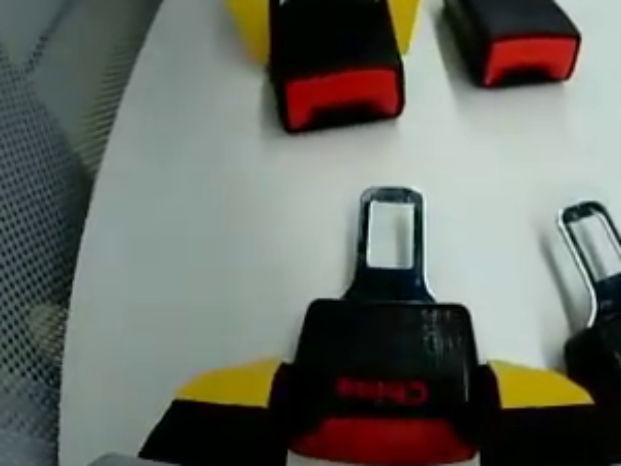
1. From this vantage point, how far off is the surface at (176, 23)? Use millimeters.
Maybe 232 mm.
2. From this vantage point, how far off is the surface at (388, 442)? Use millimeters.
Maybe 105 mm.
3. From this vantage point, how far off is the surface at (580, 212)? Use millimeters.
Maybe 135 mm.
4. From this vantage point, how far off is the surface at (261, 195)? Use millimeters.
Maybe 172 mm.
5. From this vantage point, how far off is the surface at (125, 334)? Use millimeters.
Maybe 151 mm.
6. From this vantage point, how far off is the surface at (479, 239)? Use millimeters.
Maybe 152 mm.
